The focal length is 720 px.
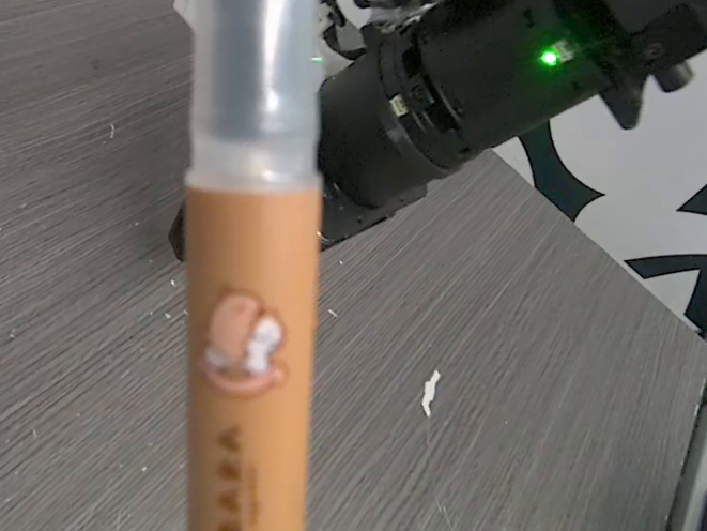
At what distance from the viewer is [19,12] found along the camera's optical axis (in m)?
0.456

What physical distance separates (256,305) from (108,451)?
0.939ft

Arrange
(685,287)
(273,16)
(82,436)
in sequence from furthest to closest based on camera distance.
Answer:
(685,287) > (82,436) > (273,16)

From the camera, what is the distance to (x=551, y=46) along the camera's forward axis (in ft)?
0.805

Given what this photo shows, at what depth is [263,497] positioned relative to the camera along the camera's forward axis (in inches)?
2.52

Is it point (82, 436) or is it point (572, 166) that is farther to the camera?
point (572, 166)

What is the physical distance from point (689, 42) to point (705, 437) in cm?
40.5

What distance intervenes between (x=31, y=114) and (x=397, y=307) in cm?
25.8

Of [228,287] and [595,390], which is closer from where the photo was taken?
[228,287]

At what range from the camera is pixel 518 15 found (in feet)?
0.810

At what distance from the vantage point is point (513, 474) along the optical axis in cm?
44.6

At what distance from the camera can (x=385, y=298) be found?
0.477 m

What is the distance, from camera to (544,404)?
19.66 inches

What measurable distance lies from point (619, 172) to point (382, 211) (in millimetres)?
457

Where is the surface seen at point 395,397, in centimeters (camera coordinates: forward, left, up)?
(43.2, -2.0, -6.9)

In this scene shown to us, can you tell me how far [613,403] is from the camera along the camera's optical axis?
0.539m

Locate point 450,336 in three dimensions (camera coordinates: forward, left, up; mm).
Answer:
(488, -58, -41)
